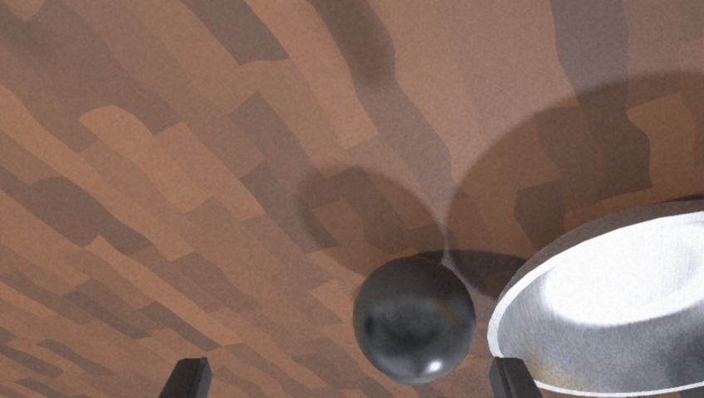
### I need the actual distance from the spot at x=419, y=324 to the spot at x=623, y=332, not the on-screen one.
9.6 cm

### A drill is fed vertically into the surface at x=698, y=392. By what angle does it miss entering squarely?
90 degrees

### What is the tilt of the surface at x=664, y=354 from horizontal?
47 degrees

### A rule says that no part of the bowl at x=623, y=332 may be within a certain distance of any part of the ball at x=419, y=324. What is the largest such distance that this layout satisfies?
0.4 cm

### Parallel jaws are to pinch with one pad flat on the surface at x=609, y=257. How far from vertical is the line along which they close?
0 degrees

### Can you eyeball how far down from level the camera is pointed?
47 degrees

